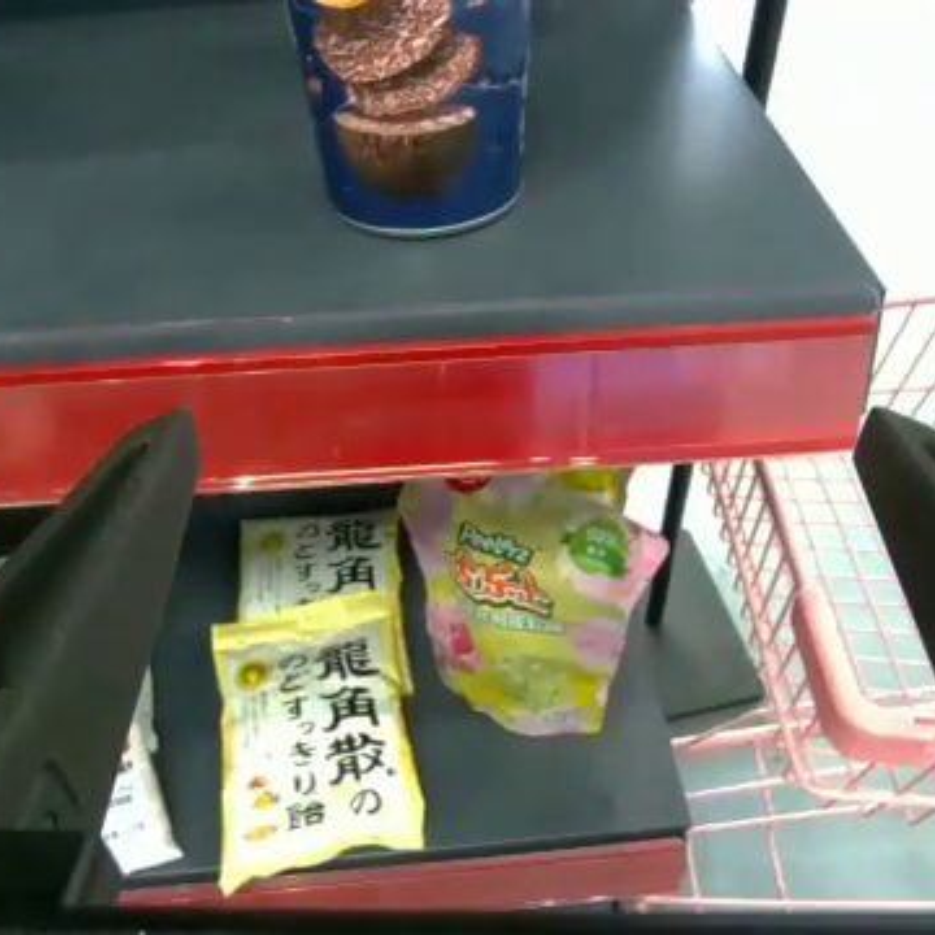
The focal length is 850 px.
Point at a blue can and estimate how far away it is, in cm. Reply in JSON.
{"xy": [414, 63], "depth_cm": 23.4}
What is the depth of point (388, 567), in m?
0.711
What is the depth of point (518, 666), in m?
0.597
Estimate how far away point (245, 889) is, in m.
0.569
